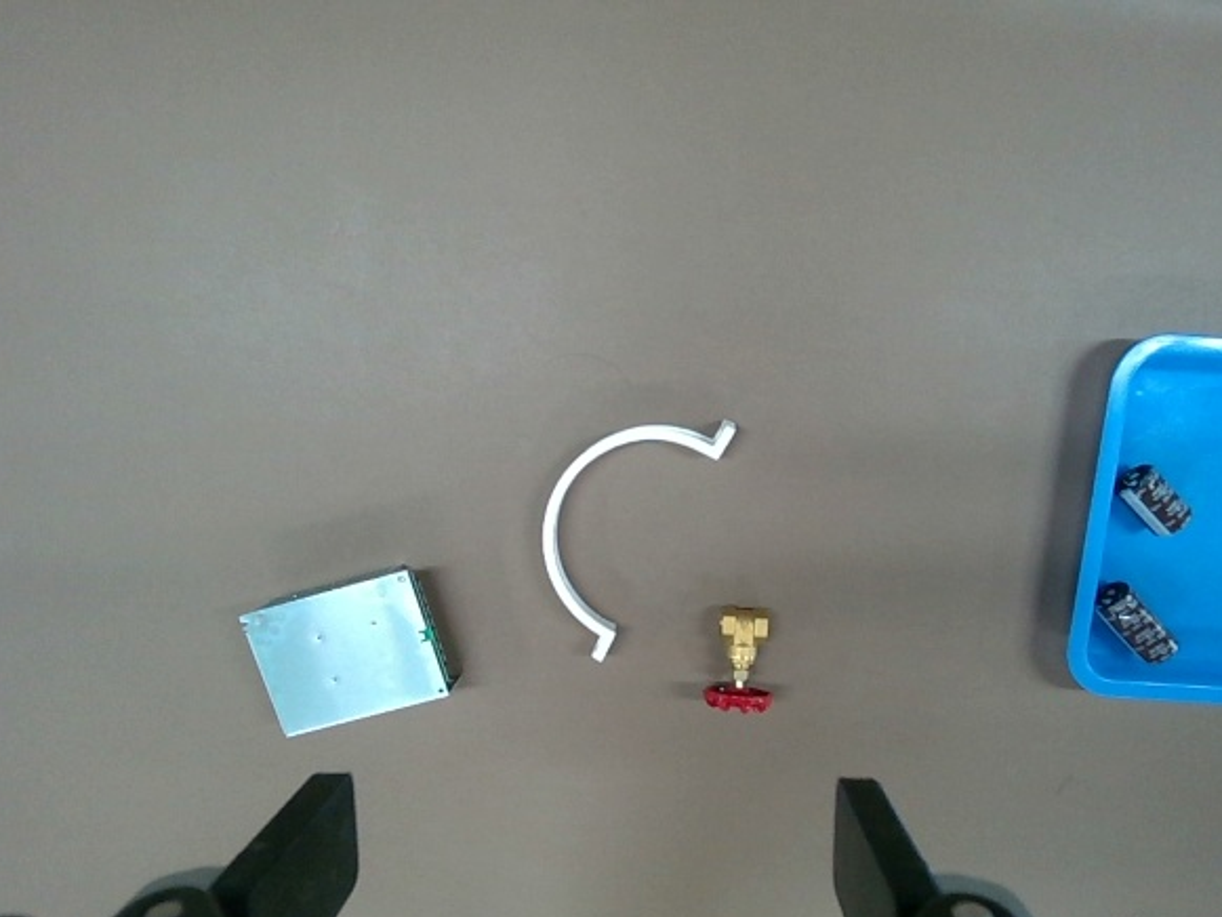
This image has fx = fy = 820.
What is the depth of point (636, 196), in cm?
57.0
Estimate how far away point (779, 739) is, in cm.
64.0
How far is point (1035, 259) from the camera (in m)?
0.57
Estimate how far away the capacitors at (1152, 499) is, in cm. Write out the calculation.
Actual size ~ 5.6 cm
Edge pixels: (1126, 470), (1180, 529)
Apparent size = sqrt((1180 - 1126)**2 + (529 - 470)**2) = 80 px
Distance = focal length * actual size / apparent size = 820 * 5.6 / 80 = 57.4 cm
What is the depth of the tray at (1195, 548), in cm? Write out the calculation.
Actual size ~ 26.2 cm
Edge pixels: (1186, 700), (1208, 339)
Apparent size = sqrt((1208 - 1186)**2 + (700 - 339)**2) = 362 px
Distance = focal length * actual size / apparent size = 820 * 26.2 / 362 = 59.3 cm
